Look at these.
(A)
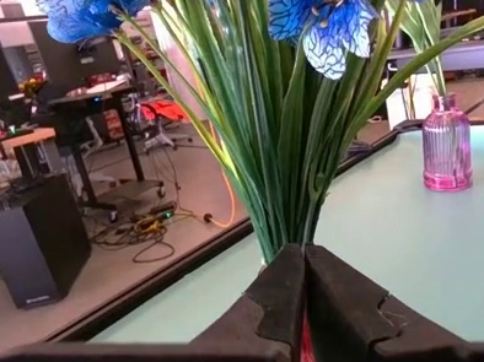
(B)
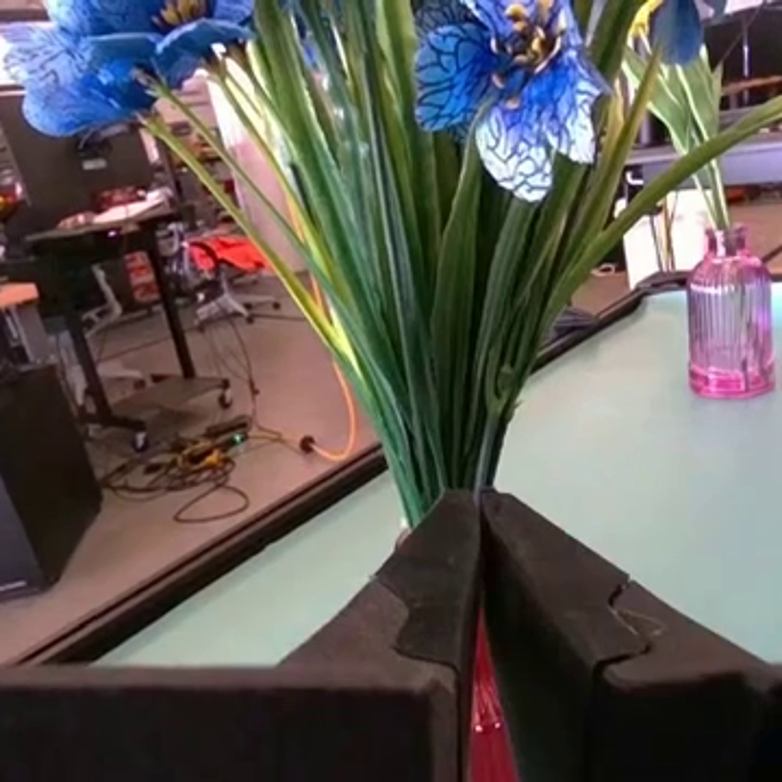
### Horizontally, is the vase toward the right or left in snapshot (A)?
right

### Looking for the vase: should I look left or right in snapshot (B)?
right

